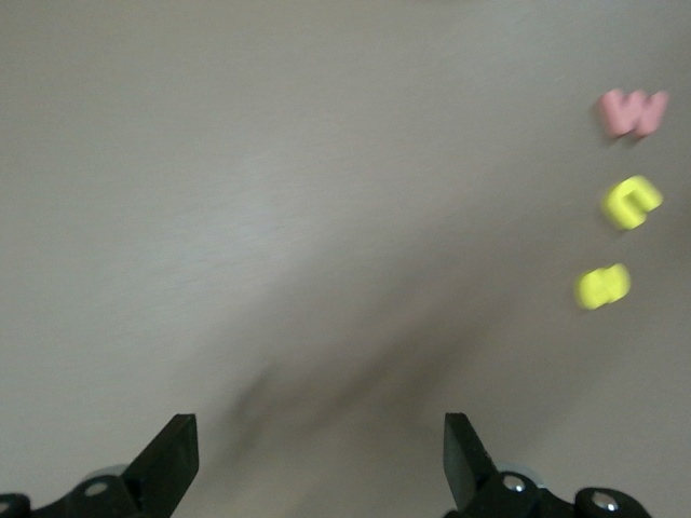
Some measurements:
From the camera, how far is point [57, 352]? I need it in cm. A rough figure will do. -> The depth is 21cm.
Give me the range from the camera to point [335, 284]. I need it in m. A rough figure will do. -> It's roughly 0.22m from the lens.
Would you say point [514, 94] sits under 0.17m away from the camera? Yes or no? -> no
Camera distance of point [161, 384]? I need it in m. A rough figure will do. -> Approximately 0.21m.
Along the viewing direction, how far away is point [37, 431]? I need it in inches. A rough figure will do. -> The depth is 8in.
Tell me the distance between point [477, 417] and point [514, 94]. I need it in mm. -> ~180mm
